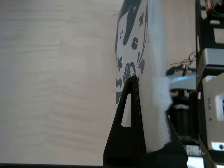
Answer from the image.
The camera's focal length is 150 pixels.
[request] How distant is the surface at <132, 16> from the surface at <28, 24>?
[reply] 21.2 cm
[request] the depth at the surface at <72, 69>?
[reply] 24.9 cm
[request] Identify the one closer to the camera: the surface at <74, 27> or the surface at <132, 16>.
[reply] The surface at <132, 16>
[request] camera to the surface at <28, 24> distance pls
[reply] 27.5 cm
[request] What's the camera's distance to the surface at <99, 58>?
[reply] 25.4 cm
